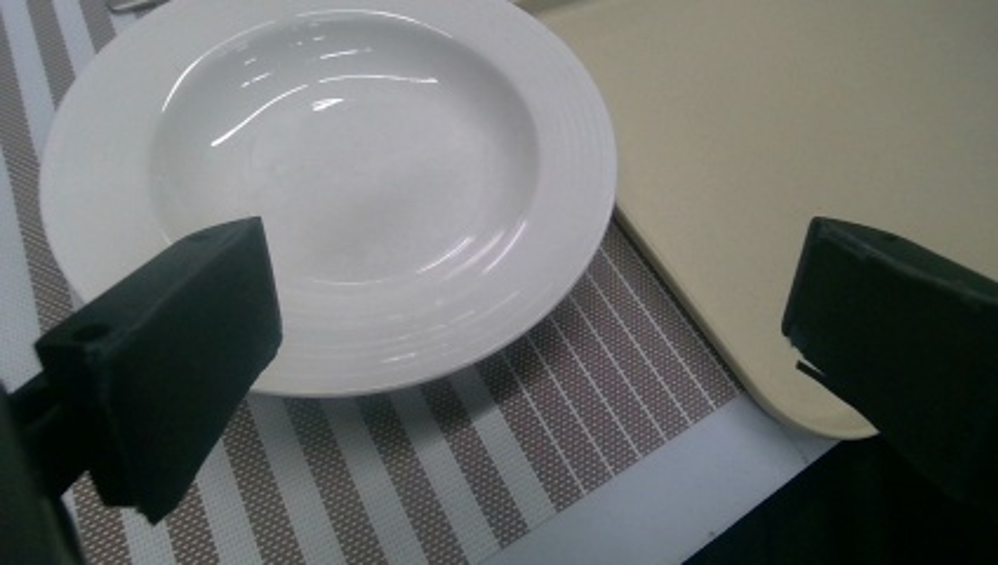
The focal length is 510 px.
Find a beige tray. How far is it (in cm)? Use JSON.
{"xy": [801, 109], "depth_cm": 28.0}
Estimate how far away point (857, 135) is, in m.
0.276
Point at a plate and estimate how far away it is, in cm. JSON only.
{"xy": [389, 123], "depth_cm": 23.9}
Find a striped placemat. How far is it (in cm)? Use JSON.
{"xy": [413, 476], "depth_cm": 17.6}
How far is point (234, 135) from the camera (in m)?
0.223
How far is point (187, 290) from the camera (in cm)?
6.6
